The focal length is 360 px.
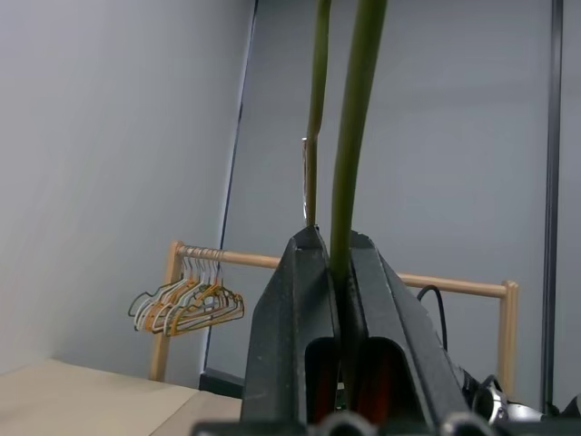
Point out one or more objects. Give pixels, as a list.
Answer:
- green wire [359, 109]

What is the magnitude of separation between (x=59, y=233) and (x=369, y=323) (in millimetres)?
974

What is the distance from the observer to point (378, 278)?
70mm

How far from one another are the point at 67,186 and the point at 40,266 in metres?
0.20

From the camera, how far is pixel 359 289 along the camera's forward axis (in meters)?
0.07

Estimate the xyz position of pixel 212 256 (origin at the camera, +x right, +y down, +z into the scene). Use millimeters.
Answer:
(-192, 92, 889)

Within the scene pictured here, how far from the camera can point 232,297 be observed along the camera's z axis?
3.111ft

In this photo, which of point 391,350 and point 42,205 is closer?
point 391,350

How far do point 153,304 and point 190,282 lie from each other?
0.11 metres

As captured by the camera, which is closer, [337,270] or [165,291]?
[337,270]

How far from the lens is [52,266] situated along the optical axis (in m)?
0.84

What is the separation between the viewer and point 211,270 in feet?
2.91

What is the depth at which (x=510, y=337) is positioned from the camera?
2.325 ft

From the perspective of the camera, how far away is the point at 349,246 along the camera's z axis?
0.07 meters

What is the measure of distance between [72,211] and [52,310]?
0.24 meters

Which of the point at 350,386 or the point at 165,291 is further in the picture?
the point at 165,291

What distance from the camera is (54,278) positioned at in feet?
2.80

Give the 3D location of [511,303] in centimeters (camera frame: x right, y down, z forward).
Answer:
(44.2, 17.0, 71.6)
